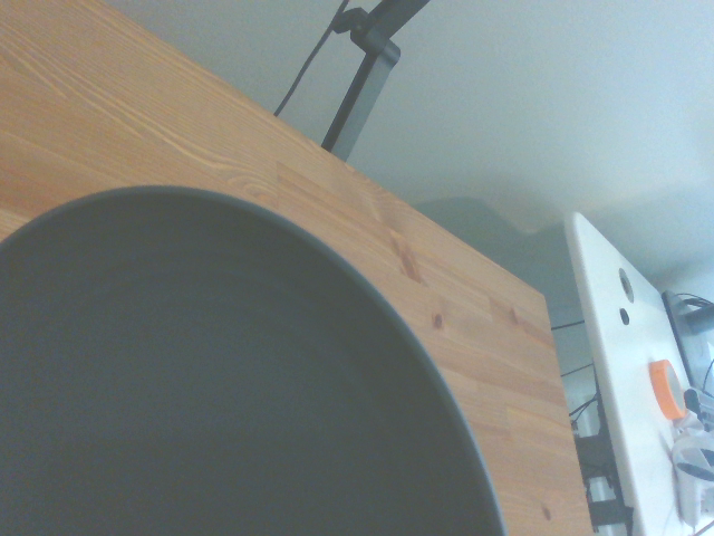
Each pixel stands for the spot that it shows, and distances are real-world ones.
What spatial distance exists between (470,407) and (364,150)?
1.704 ft

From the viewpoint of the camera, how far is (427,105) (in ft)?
3.17

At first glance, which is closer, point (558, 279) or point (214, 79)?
point (214, 79)

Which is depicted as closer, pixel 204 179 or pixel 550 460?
pixel 204 179

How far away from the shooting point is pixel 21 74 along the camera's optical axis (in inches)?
14.35

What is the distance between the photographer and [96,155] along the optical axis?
38.7 centimetres

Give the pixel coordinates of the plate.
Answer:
(212, 379)

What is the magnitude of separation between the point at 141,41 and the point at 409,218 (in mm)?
312

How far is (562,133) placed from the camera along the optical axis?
1.05 meters

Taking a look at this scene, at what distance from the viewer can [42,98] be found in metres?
0.37

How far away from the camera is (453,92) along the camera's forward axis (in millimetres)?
946

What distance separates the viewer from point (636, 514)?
871 millimetres

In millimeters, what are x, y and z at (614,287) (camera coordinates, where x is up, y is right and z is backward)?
(-19, 437, -1140)

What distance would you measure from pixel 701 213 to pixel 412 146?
2.105ft

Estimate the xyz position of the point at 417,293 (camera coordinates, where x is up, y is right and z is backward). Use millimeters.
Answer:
(-16, 60, -633)

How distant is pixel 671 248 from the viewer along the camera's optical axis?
1434 mm

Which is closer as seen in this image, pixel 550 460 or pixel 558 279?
pixel 550 460

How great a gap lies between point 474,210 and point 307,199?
29.12 inches
